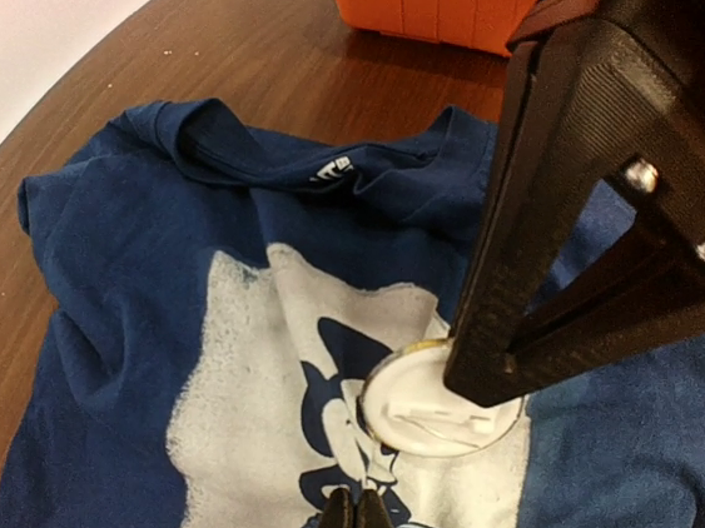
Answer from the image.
Checking: how far is the spot at (132, 389) from the spot at (423, 103) (mm)? Use a full sentence.
The distance from the spot at (132, 389) to the spot at (423, 103) is 229 millimeters.
Range to the small round brooch seen at (416, 414) (mm)? Use a full sentence.
The image puts the small round brooch seen at (416, 414) at a depth of 103 millimeters.
How much is the distance from the spot at (650, 277) to the small round brooch seen at (416, 414) (mm)? Use a full sentence.
The segment joining the spot at (650, 277) and the small round brooch seen at (416, 414) has a length of 66 millimeters.
Kindly provide the distance between the spot at (248, 312) and the spot at (569, 474). (in mm) Use a full sentence.
From the spot at (248, 312) to the spot at (569, 474) it is 134 millimeters.
The spot at (248, 312) is less than 400 millimeters from camera, true? (Y/N)
Y
the depth at the spot at (569, 474) (mm)? Use a full sentence.
The spot at (569, 474) has a depth from the camera of 128 millimeters.
The spot at (423, 103) or the spot at (650, 277): which one is farther away from the camera? Use a full sentence.
Comparing the spot at (650, 277) and the spot at (423, 103), the more distant object is the spot at (423, 103).
